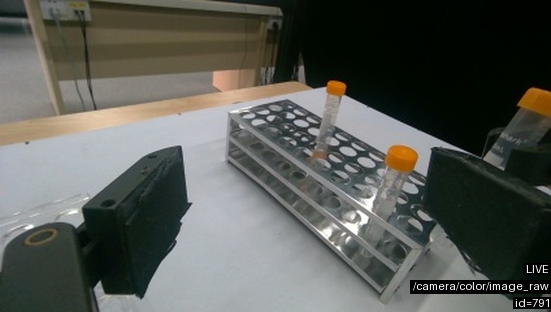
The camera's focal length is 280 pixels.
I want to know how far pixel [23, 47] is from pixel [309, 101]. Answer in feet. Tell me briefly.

The 3D distance between pixel [23, 47] and pixel [309, 101] comes to 10.5 feet.

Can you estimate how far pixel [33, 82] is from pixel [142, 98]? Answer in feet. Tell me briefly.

The direct distance between pixel [142, 98] and pixel [33, 82] works out to 2.7 feet.

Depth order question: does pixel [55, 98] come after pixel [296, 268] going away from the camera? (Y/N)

Y

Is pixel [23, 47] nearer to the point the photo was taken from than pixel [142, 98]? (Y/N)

N

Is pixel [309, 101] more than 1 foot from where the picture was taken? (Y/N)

Y

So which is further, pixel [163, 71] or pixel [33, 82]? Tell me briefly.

Checking pixel [163, 71] against pixel [33, 82], the farther from the camera turns out to be pixel [33, 82].

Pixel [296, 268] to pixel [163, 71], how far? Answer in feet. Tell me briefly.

Measured point to point, pixel [296, 268] and pixel [163, 71] are 5.1 feet apart.

